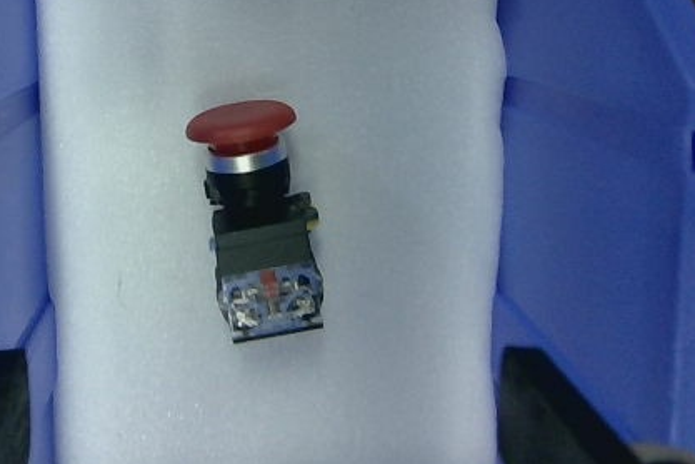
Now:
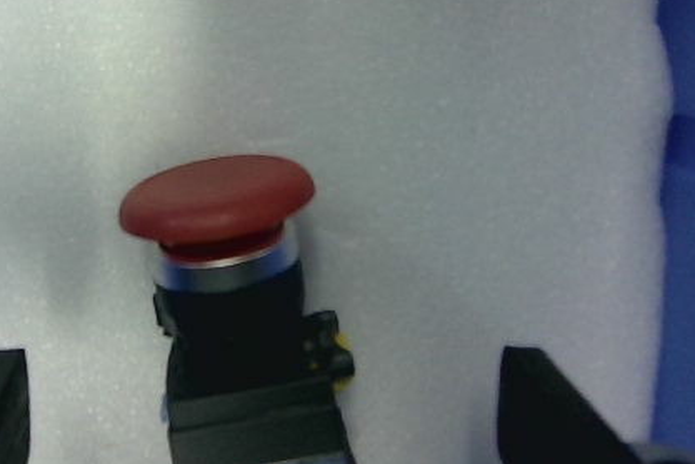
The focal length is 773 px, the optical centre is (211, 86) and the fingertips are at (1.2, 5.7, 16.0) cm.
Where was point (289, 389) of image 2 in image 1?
[281, 227]
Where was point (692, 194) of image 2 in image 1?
[519, 124]
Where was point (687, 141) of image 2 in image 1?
[515, 92]
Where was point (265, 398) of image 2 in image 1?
[269, 232]
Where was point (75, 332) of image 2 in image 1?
[154, 209]
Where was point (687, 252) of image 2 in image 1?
[516, 159]
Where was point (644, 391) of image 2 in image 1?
[493, 241]
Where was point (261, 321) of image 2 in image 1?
[266, 190]
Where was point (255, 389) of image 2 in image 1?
[263, 227]
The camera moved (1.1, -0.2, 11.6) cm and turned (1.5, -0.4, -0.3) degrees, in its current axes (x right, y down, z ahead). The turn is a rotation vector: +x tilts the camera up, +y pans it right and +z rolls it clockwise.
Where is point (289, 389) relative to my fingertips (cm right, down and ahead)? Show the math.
Same point in image 1: (281, 227)
Lens distortion: small
Without the rotation = (281, 227) rotated by (-1.5, 0.4, 0.3) degrees = (286, 248)
Disparity in y = 248 - 389 = -141 px
Pixels from centre = 248 - 86 = 162 px
Depth = (focal length * move down - pixels from centre * move ahead) / disparity = (773 * (-0.2) - 162 * 11.6) / (-141) = (-154.6 - 1879.2) / (-141) = -2033.8 / (-141) = 14.4 cm
Right of the camera = (x - centre x) * depth / focal length = (289 - 211) * 14.4 / 773 = 1.5 cm
Down from the camera = (y - centre y) * depth / focal length = (389 - 86) * 14.4 / 773 = 5.6 cm
Offset = (right, down, depth) - fingertips = (1.5, 5.6, 14.4) - (1.2, 5.7, 16.0) = (0.3, -0.1, -1.6) cm
Between the fingers? yes
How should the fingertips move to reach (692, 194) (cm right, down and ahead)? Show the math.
Same point in image 1: (519, 124)
Lens distortion: small
Without the rotation = (519, 124) rotated by (-1.5, 0.4, 0.3) degrees = (526, 146)
Disparity in x = 526 - 692 = -166 px
Pixels from centre = 526 - 211 = 315 px
Depth = (focal length * move right - pixels from centre * move ahead) / disparity = (773 * 1.1 - 315 * 11.6) / (-166) = (850.3 - 3654) / (-166) = -2803.7 / (-166) = 16.9 cm
Right of the camera = (x - centre x) * depth / focal length = (692 - 211) * 16.9 / 773 = 10.5 cm
Down from the camera = (y - centre y) * depth / focal length = (194 - 86) * 16.9 / 773 = 2.4 cm
Offset = (right, down, depth) - fingertips = (10.5, 2.4, 16.9) - (1.2, 5.7, 16.0) = (9.3, -3.3, 0.9) cm
Between the fingers? no
